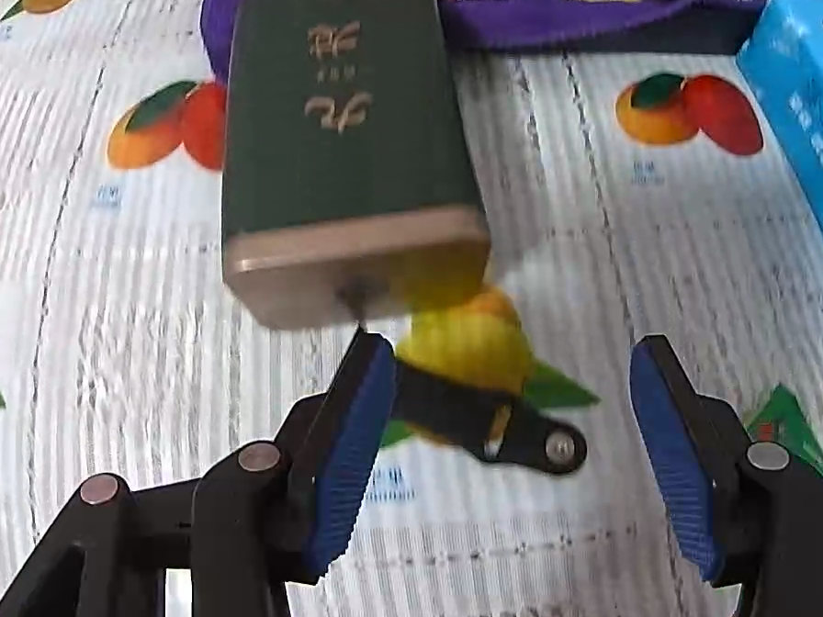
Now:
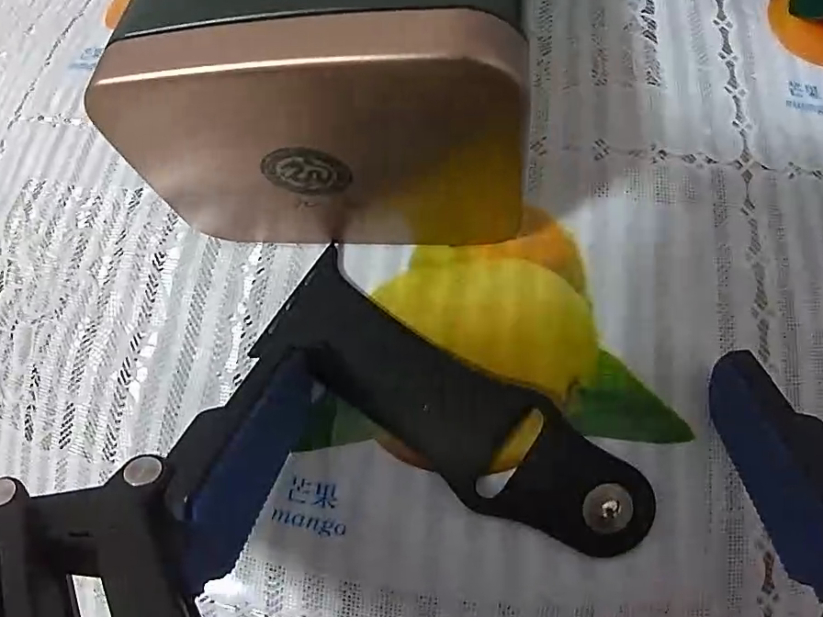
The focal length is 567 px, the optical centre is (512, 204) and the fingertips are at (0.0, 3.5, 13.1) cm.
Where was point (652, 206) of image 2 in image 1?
[551, 266]
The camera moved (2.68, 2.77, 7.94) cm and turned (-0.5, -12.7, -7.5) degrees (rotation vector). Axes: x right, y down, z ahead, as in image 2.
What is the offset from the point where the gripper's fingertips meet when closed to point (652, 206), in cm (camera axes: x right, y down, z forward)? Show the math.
Same point in image 1: (551, 266)
Lens distortion: small
With the camera's turn undone = (551, 266) rotated by (0.5, 12.7, 7.5) degrees = (672, 277)
Parallax in y = 277 - 206 = 71 px
Pixels from centre = 277 - 204 = 73 px
Depth = (focal length * move down - pixels from centre * move ahead) / parallax = (567 * 2.77 - 73 * 7.94) / 71 = (1570.59 - 579.62) / 71 = 990.97 / 71 = 14.0 cm
Right of the camera = (x - centre x) * depth / focal length = (652 - 512) * 14.0 / 567 = 3.5 cm
Down from the camera = (y - centre y) * depth / focal length = (206 - 204) * 14.0 / 567 = 0.0 cm
From the fingertips = (right, down, depth) - fingertips = (3.5, 0.0, 14.0) - (0.0, 3.5, 13.1) = (3.5, -3.5, 0.9) cm
Would closing now pinch that exact spot? no
